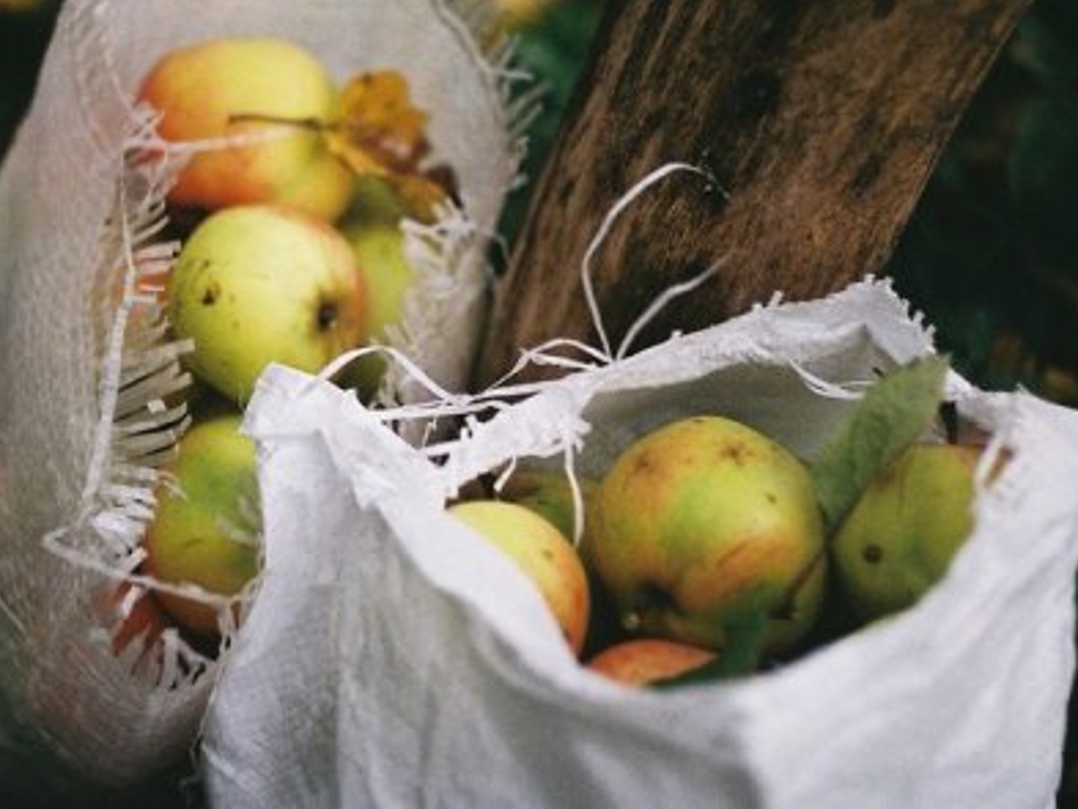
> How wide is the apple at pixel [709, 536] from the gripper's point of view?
2.9 inches.
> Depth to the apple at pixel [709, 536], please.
25.1 inches.
